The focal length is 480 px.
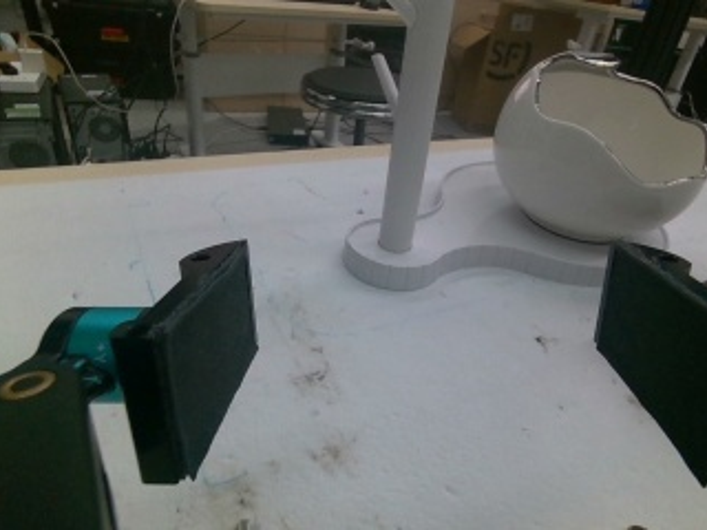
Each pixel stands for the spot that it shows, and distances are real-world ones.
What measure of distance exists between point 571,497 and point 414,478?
2.29 inches

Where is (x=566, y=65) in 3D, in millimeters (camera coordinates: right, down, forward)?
(143, -134, 310)

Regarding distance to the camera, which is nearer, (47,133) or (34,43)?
(47,133)

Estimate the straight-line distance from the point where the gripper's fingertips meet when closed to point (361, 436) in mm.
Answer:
94

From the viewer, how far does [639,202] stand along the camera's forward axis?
261 mm

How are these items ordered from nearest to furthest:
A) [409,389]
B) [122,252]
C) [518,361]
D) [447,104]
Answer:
[409,389], [518,361], [122,252], [447,104]

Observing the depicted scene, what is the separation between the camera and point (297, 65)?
5.947ft

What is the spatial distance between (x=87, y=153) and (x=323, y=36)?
930mm

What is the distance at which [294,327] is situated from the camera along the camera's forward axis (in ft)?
0.763

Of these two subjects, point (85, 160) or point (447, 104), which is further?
point (447, 104)

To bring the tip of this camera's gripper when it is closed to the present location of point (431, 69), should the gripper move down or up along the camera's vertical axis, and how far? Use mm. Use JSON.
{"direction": "up", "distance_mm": 101}

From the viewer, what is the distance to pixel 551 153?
0.885 feet

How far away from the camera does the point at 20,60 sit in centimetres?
143.5

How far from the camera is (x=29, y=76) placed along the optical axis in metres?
1.368

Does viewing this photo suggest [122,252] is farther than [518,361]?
Yes

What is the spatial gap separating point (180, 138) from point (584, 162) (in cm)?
190.7

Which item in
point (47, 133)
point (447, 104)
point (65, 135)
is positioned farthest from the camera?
point (447, 104)

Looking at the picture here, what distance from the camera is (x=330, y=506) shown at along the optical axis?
0.527 ft

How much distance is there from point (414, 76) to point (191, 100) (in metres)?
1.622

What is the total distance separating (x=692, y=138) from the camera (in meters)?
0.305

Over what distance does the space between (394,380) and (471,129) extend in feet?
8.406

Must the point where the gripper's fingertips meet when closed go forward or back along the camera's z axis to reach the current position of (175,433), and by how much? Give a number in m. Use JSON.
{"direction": "back", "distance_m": 0.042}

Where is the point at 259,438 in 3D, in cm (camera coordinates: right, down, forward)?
(-3.4, 6.4, 18.0)

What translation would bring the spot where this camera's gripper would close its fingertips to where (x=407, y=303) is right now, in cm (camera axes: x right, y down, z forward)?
(1.2, 1.3, 14.5)

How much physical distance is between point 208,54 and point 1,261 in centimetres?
161.8

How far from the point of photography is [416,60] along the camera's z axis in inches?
8.81

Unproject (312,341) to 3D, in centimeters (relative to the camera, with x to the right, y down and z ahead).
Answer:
(-1.9, 3.6, 22.6)
